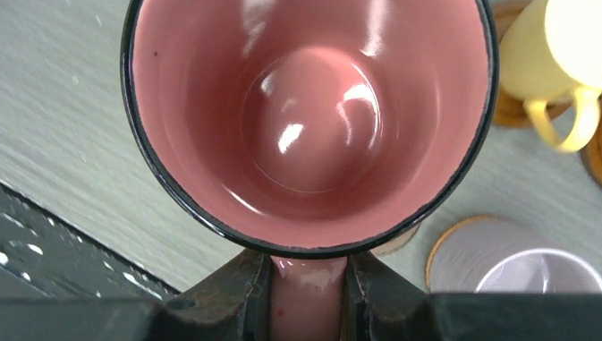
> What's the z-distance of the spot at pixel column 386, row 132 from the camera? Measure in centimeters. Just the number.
13.3
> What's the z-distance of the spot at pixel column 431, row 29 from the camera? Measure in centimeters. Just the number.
10.1
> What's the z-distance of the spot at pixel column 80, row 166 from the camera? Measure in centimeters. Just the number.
35.9
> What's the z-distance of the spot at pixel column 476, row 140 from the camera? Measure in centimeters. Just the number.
8.6
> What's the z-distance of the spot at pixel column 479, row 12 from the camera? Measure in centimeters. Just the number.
8.5
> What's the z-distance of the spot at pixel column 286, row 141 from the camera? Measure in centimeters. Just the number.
13.9
